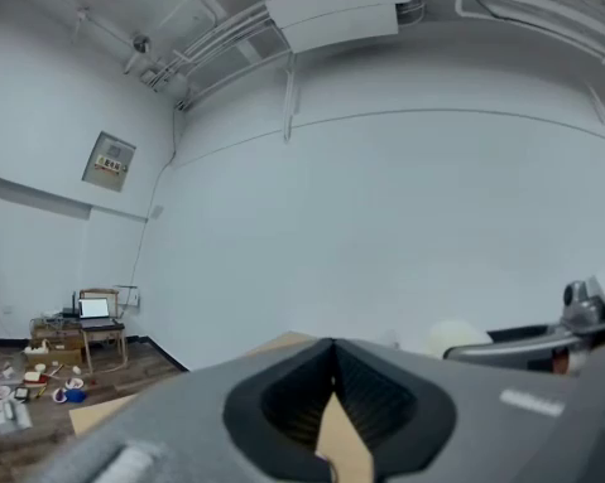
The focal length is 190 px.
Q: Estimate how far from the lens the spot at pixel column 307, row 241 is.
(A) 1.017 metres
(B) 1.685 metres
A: A
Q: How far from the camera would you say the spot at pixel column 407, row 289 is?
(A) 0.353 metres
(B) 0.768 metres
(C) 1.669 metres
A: B
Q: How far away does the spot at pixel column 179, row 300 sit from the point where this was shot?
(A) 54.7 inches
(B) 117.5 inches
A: A
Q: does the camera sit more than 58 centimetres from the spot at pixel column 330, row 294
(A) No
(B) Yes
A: B
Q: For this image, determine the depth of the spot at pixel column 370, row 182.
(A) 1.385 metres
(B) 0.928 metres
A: B
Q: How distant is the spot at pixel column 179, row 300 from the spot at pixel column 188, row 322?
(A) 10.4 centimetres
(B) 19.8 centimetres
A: B
